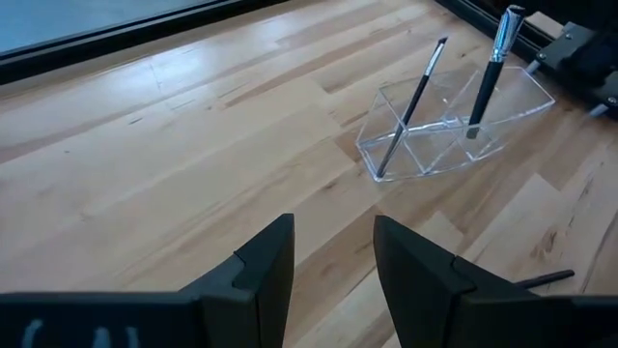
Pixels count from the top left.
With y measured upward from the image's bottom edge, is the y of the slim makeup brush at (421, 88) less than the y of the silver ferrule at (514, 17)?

yes

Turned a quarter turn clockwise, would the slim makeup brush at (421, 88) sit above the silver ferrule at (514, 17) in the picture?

yes

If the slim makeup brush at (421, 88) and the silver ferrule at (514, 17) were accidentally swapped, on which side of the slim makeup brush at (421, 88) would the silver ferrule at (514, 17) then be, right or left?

left

